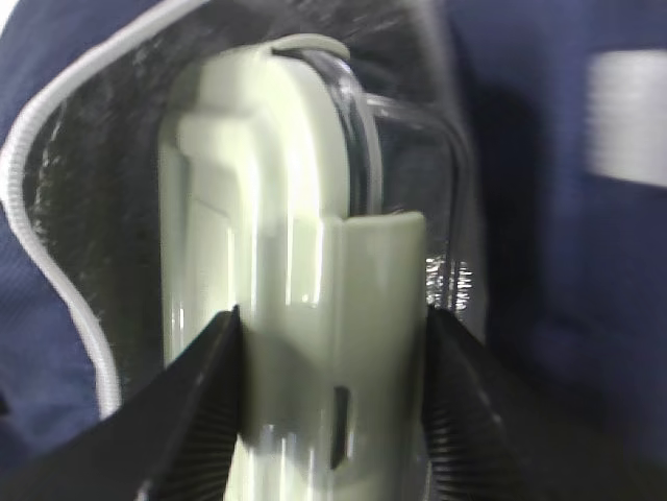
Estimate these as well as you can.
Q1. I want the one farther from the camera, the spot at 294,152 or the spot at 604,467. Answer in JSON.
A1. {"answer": "spot at 294,152"}

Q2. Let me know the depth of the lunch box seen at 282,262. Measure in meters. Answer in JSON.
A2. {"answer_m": 0.097}

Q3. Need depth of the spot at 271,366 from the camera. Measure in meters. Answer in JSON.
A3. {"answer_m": 0.100}

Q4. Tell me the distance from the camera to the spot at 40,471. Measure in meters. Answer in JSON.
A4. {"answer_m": 0.062}

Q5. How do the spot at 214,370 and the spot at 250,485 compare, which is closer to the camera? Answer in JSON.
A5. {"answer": "spot at 214,370"}

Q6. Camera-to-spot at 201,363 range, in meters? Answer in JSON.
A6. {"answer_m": 0.090}

